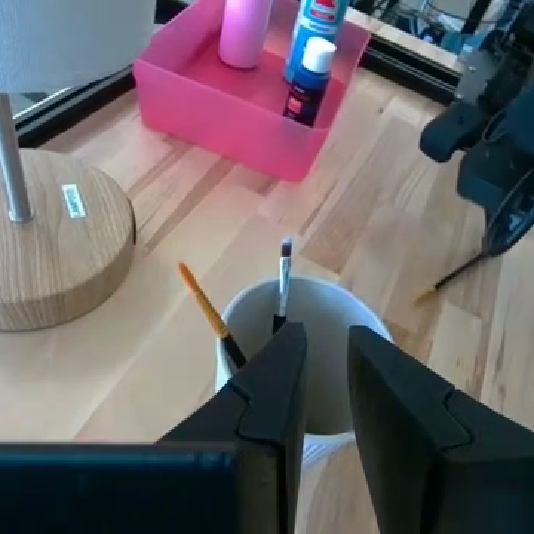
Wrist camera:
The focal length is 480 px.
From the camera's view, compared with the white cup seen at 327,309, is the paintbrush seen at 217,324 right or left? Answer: Left
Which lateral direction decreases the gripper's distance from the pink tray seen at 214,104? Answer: Left
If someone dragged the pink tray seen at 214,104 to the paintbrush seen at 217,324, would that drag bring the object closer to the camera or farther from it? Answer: Closer
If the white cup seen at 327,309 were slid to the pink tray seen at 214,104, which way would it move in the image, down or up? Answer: Up
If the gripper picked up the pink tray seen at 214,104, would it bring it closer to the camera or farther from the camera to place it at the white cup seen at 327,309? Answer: Closer
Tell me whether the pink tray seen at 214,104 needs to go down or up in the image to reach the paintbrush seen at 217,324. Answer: Down
